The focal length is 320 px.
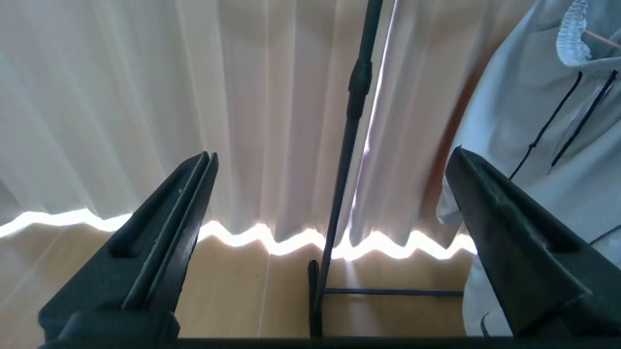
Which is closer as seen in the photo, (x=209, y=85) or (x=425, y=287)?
(x=209, y=85)

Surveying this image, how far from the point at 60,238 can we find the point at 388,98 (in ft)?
4.08

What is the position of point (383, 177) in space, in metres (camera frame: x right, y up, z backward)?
(0.236, -0.012, -0.986)

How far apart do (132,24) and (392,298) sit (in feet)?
3.51

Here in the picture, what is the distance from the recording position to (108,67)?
2.525ft

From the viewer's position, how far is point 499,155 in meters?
0.69

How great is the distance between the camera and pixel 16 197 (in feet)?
3.62

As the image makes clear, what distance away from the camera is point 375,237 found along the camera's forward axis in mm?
1185

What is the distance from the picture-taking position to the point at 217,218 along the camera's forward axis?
1.17 m

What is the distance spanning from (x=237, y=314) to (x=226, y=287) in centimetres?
10.3

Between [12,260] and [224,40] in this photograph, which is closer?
[224,40]

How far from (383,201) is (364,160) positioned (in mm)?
204

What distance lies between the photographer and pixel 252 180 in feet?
3.44

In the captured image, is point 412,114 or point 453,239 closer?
point 412,114

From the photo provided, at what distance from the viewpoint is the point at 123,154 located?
3.168 feet

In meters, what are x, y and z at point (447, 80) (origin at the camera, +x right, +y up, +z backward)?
(0.344, 0.231, -0.770)

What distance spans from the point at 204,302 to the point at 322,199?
51.2 centimetres

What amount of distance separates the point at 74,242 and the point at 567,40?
148.8cm

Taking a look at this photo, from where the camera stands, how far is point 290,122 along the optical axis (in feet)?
2.81

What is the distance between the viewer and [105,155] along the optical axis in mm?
967

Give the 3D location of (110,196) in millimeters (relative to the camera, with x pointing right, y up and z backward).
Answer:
(-702, -79, -1093)
